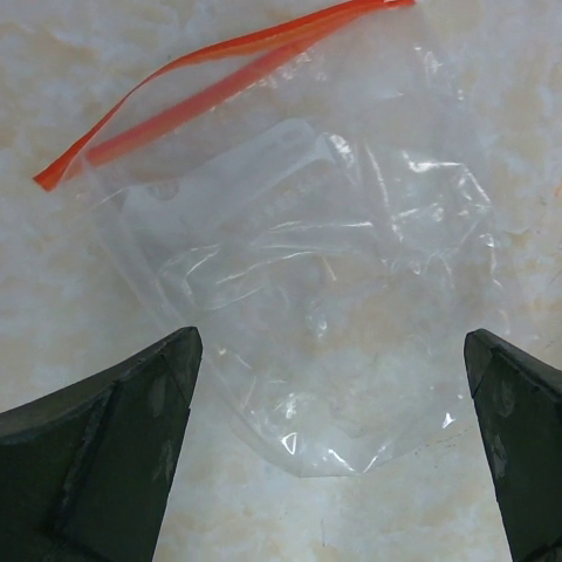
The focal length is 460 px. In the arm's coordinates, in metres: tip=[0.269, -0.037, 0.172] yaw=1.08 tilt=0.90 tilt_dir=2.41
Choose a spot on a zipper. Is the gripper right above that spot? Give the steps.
Zipper: pixel (210, 97)
Spot straight below the gripper: (267, 308)
Error right in the picture ≈ -0.037 m
Error up in the picture ≈ 0.132 m
Picture right, in the arm's axes = (cos(yaw), sin(yaw)) = (cos(1.08), sin(1.08)) = (0.471, 0.882)
Picture up, in the arm's axes = (-sin(yaw), cos(yaw)) = (-0.882, 0.471)
Move = error right · picture right + error up · picture up = -0.037 · (0.471, 0.882) + 0.132 · (-0.882, 0.471) = (-0.134, 0.030) m
New position = tip + move = (0.269, -0.037) + (-0.134, 0.030) = (0.135, -0.007) m
Length of the move = √((-0.134)² + 0.030²) = 0.137 m
Lined up (within 0.02 m)? 0.137 ≥ 0.02, so no
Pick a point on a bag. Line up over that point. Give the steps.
Bag: pixel (314, 294)
Spot straight below the gripper: (267, 308)
Error right in the picture ≈ 0.032 m
Error up in the picture ≈ 0.009 m
Picture right, in the arm's axes = (cos(yaw), sin(yaw)) = (cos(1.08), sin(1.08)) = (0.471, 0.882)
Picture up, in the arm's axes = (-sin(yaw), cos(yaw)) = (-0.882, 0.471)
Move = error right · picture right + error up · picture up = 0.032 · (0.471, 0.882) + 0.009 · (-0.882, 0.471) = (0.007, 0.032) m
New position = tip + move = (0.269, -0.037) + (0.007, 0.032) = (0.276, -0.005) m
Length of the move = √(0.007² + 0.032²) = 0.033 m
Lined up to begin with (within 0.02 m)? 0.033 ≥ 0.02, so no
